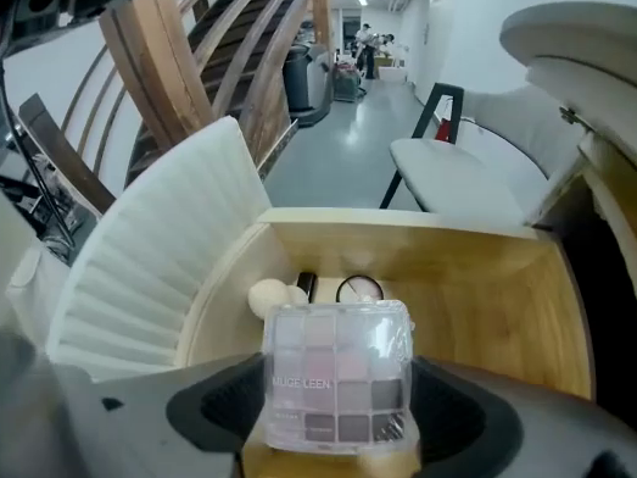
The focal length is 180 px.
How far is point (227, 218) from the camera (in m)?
0.110
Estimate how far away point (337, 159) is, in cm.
122.9
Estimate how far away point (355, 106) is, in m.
1.794
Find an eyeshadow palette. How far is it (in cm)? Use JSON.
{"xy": [336, 361], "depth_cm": 8.5}
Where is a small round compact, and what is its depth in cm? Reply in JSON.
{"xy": [355, 289], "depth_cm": 19.5}
